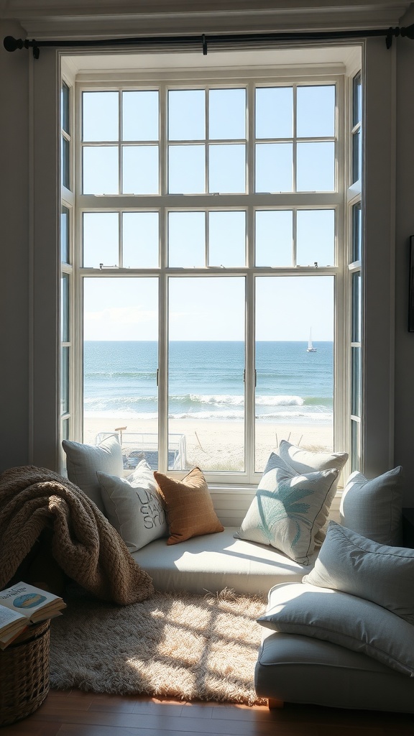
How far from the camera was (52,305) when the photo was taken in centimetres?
335

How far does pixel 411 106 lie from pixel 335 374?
1.67 meters

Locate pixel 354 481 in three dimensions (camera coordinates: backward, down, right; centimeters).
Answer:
(-309, 64, 84)

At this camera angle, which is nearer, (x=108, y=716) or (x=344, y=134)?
(x=108, y=716)

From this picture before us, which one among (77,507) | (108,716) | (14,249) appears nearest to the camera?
(108,716)

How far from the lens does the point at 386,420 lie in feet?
10.5

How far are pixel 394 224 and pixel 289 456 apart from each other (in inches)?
60.1

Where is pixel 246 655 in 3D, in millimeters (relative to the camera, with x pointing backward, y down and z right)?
(-2363, 1252, 170)

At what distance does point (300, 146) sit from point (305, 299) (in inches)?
40.1

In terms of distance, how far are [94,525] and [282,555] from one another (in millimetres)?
1084

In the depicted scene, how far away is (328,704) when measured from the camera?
81.3 inches

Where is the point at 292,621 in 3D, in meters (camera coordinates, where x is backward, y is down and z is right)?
(-2.21, 1.03, 0.35)

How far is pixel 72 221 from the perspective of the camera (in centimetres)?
367

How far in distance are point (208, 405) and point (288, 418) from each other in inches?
27.0

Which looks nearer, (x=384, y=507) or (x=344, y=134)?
(x=384, y=507)

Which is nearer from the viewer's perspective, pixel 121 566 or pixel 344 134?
pixel 121 566

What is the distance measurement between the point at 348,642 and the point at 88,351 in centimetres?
245

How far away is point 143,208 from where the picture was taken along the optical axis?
3.68 metres

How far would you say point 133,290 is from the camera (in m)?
3.71

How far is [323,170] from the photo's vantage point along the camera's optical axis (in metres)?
3.61

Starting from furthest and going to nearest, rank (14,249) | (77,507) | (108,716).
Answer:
(14,249)
(77,507)
(108,716)

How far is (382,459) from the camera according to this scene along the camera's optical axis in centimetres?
321

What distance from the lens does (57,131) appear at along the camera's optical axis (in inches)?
132
